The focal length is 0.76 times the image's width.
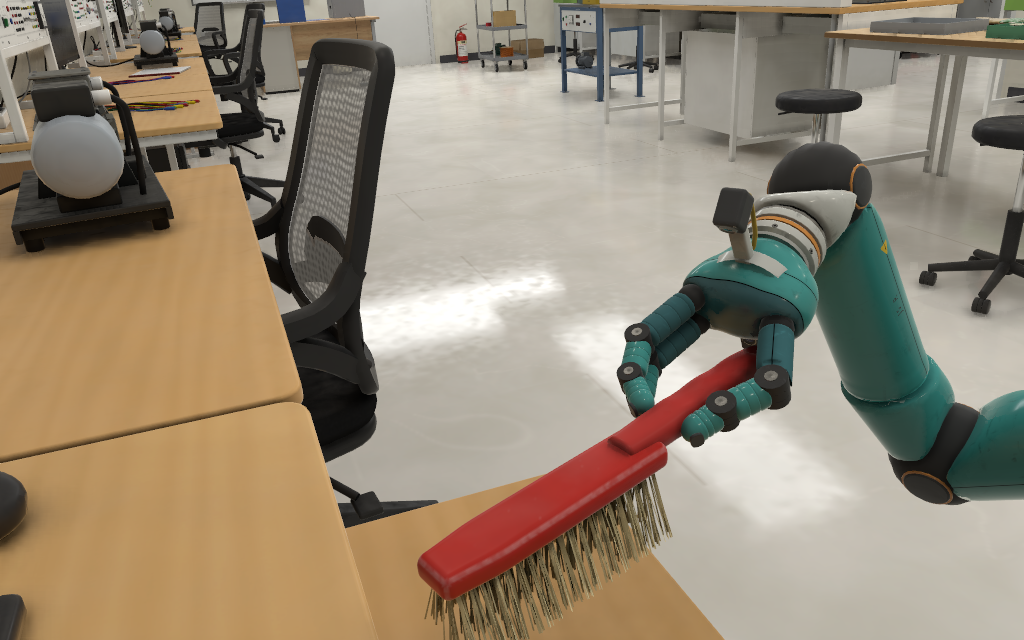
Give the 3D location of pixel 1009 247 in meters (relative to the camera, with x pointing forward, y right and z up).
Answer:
(2.567, 1.619, 0.236)

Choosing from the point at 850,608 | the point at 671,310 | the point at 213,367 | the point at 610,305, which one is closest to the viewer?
the point at 671,310

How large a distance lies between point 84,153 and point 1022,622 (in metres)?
1.648

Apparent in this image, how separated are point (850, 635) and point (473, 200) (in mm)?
3117

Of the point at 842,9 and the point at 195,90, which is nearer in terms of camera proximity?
the point at 195,90

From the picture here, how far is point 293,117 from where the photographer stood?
23.532 ft

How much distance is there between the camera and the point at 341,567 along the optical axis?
1.514ft

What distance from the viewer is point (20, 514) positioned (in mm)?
505

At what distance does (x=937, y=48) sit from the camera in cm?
309.7

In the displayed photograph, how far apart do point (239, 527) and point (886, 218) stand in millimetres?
3518

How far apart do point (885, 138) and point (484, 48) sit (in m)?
7.389

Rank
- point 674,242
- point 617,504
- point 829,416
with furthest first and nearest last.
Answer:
point 674,242 > point 829,416 > point 617,504

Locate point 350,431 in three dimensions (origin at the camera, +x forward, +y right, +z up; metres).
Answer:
(1.189, -0.243, -0.168)

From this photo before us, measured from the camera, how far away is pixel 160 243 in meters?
1.091

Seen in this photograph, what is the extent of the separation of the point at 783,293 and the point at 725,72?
4638 mm

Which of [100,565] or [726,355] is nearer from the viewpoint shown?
[100,565]

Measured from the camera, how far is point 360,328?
1.160m

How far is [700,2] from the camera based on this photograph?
4536mm

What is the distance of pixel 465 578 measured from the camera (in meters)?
0.388

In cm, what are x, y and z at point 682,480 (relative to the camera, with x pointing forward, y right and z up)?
(177.9, 38.4, -36.2)

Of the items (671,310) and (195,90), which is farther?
(195,90)

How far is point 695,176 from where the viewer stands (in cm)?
433.8

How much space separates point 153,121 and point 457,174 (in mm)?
2632
